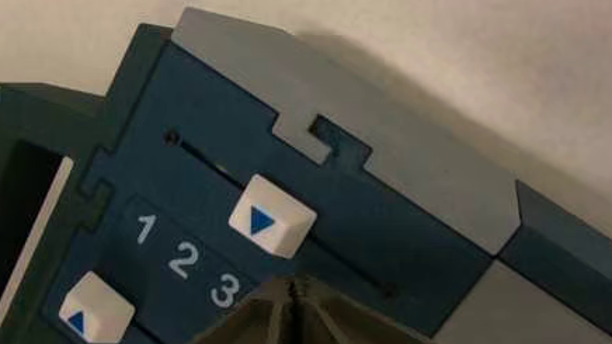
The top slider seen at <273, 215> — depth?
I'd say 14.1 cm.

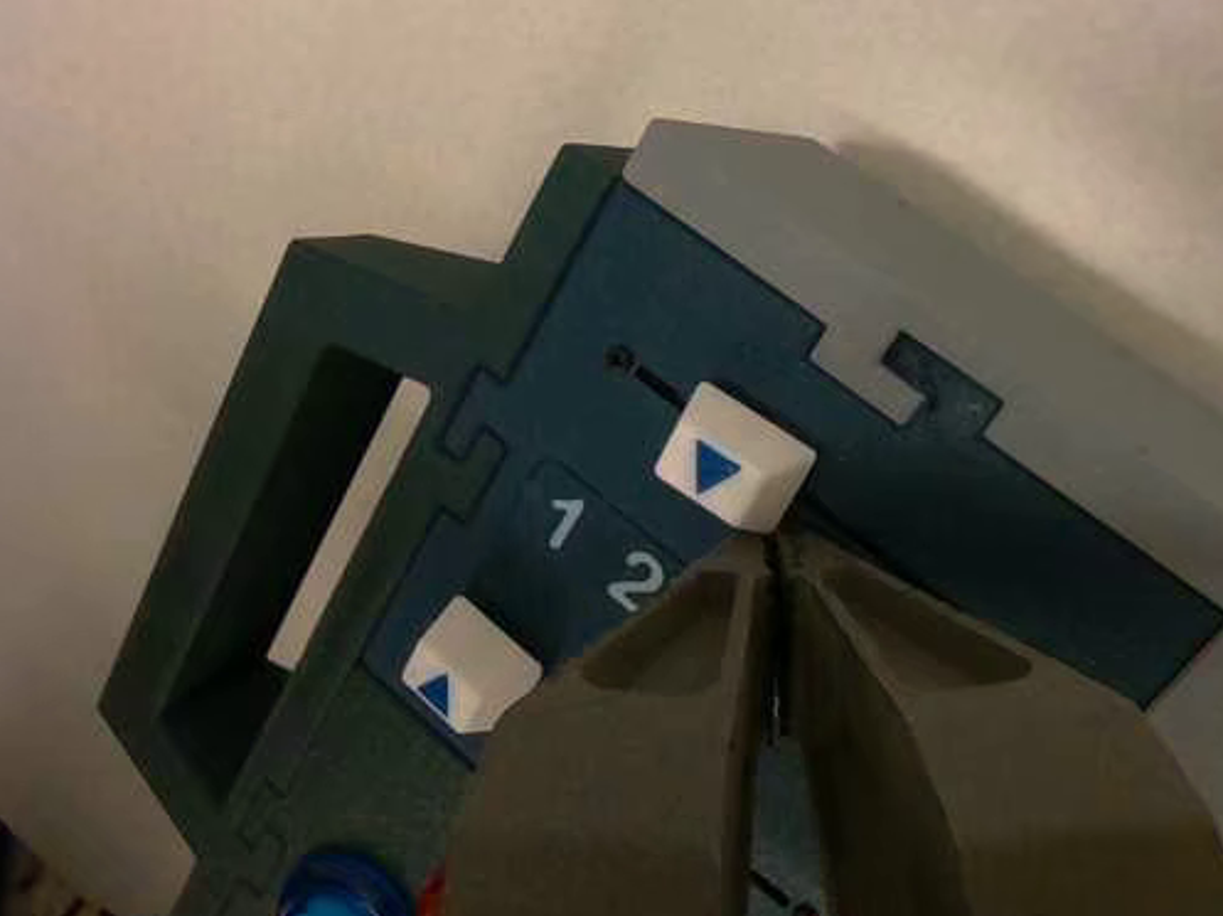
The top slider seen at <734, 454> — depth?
I'd say 13.6 cm.

